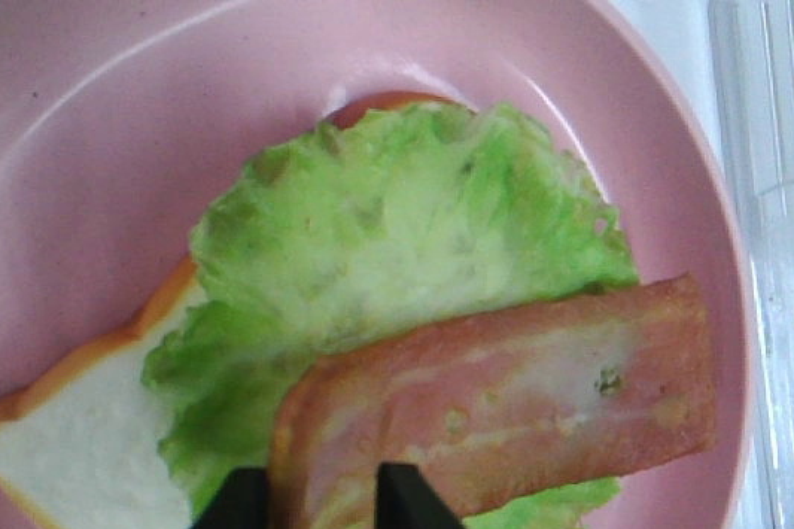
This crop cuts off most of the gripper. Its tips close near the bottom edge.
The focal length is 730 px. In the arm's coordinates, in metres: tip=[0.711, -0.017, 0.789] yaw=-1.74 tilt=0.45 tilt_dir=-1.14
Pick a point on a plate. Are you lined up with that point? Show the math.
Plate: pixel (39, 163)
Going straight down, the gripper lands at: (316, 516)
Offset right in the picture: about -0.039 m
Offset up in the picture: about 0.058 m
Picture right, in the arm's axes = (cos(yaw), sin(yaw)) = (cos(-1.74), sin(-1.74)) = (-0.168, -0.986)
Picture up, in the arm's axes = (-sin(yaw), cos(yaw)) = (0.986, -0.168)
Move = offset right * picture right + offset up * picture up = -0.039 * (-0.168, -0.986) + 0.058 * (0.986, -0.168) = (0.064, 0.029) m
Goal = tip + move = (0.711, -0.017) + (0.064, 0.029) = (0.775, 0.012) m
Distance to move = sqrt(0.064^2 + 0.029^2) = 0.070 m
Lined up (within 0.02 m)? 0.070 >= 0.02, so no
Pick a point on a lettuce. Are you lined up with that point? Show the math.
Lettuce: pixel (389, 224)
Going straight down, the gripper lands at: (316, 516)
Offset right in the picture: about 0.026 m
Offset up in the picture: about 0.049 m
Picture right, in the arm's axes = (cos(yaw), sin(yaw)) = (cos(-1.74), sin(-1.74)) = (-0.168, -0.986)
Picture up, in the arm's axes = (-sin(yaw), cos(yaw)) = (0.986, -0.168)
Move = offset right * picture right + offset up * picture up = 0.026 * (-0.168, -0.986) + 0.049 * (0.986, -0.168) = (0.044, -0.034) m
Goal = tip + move = (0.711, -0.017) + (0.044, -0.034) = (0.755, -0.051) m
Distance to move = sqrt(0.044^2 + (-0.034)^2) = 0.056 m
Lined up (within 0.02 m)? 0.056 >= 0.02, so no
